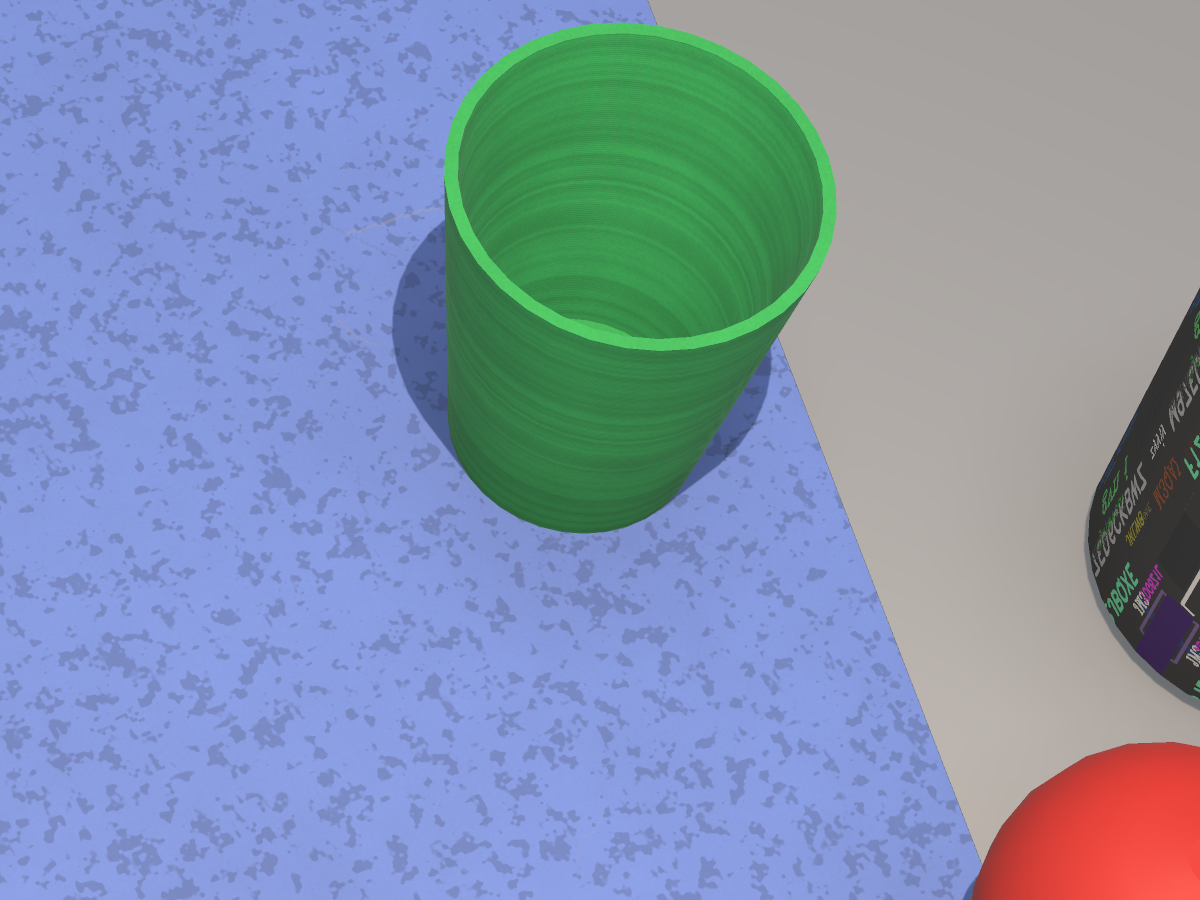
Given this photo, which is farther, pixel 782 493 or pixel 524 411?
pixel 782 493

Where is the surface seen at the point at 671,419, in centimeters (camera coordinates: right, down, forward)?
(1.6, -0.7, 85.6)

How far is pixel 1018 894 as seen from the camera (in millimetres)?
814

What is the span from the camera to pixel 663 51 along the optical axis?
34.07 inches

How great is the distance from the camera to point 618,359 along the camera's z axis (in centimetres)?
82.4

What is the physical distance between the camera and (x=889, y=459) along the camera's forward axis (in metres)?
0.934

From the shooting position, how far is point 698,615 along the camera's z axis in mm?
904

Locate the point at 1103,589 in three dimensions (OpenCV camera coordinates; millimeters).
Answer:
(119, 33, 914)

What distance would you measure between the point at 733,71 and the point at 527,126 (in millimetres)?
49

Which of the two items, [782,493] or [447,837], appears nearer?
[447,837]

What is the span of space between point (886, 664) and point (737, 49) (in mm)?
178

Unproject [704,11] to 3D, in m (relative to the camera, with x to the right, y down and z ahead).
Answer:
(0.027, -0.113, 0.996)

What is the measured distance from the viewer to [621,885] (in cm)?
86.6

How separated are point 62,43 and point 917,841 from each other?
29.0 cm

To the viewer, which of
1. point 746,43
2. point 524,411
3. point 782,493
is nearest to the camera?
point 524,411

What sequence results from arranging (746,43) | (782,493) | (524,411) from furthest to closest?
(746,43)
(782,493)
(524,411)

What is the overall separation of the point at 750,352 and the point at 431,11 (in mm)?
185

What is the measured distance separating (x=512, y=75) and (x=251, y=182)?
0.116 meters

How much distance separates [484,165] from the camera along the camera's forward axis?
2.848 feet

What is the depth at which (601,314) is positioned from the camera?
935 millimetres

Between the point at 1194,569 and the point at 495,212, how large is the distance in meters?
0.178

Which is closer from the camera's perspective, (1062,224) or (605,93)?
(605,93)

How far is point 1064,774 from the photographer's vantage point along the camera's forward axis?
83.2 cm
